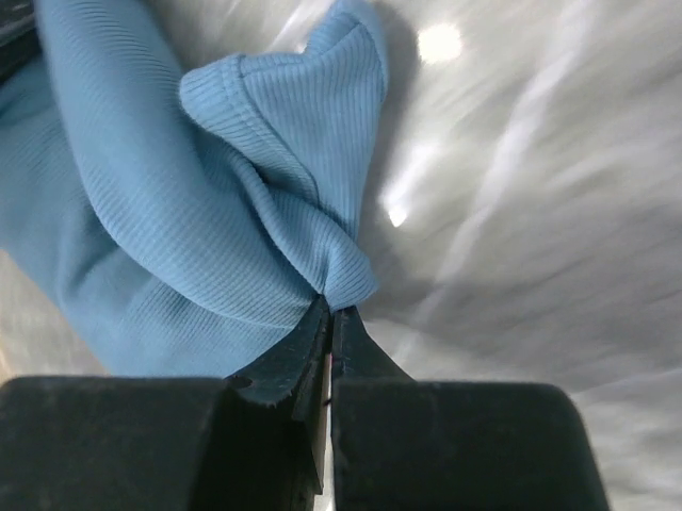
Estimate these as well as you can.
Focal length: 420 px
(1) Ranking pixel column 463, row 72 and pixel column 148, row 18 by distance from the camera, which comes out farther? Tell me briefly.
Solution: Pixel column 148, row 18 is more distant.
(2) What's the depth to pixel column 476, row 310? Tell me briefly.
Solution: 14 cm, roughly.
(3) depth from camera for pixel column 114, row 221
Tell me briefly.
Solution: 12 cm or so.
